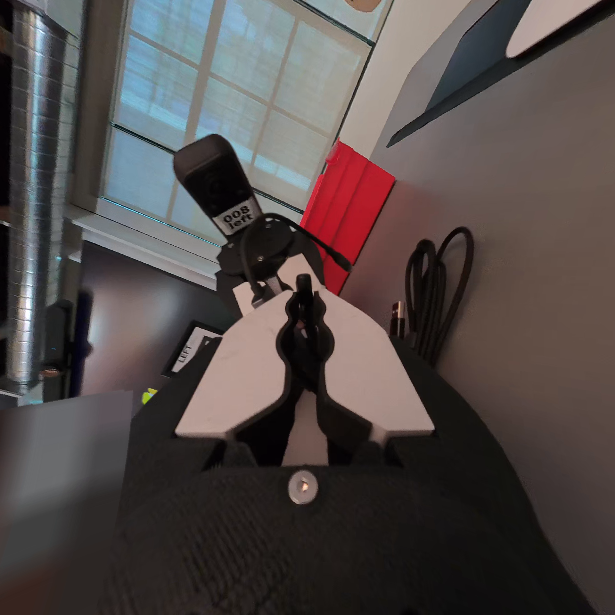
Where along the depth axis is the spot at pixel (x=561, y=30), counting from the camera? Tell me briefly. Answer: Roughly 0.18 m.
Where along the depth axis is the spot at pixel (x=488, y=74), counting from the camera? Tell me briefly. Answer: Roughly 0.25 m.
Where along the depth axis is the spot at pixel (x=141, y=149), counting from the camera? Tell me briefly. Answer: Roughly 2.58 m.
